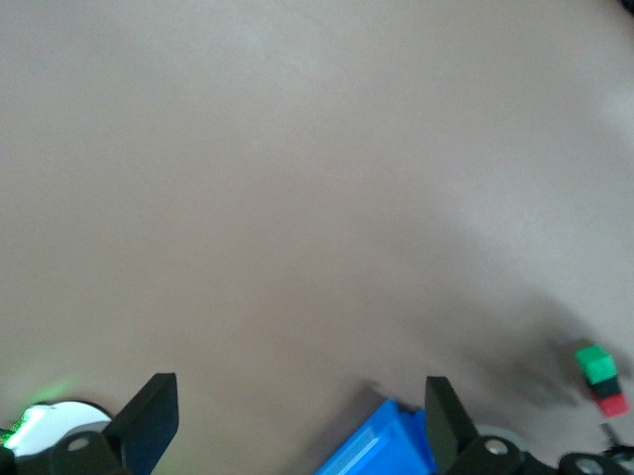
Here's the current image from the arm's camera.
Work out how far the spot at <258, 234> is from the camera's viewpoint. ~59.9 centimeters
The spot at <199, 323> closer than 30 centimeters to the lens? (Y/N) N
If I'm looking through this camera, how far away is the spot at <24, 40>? ~55.1 centimeters
Need depth of the spot at <77, 154> from the camera. ~58.5 centimeters
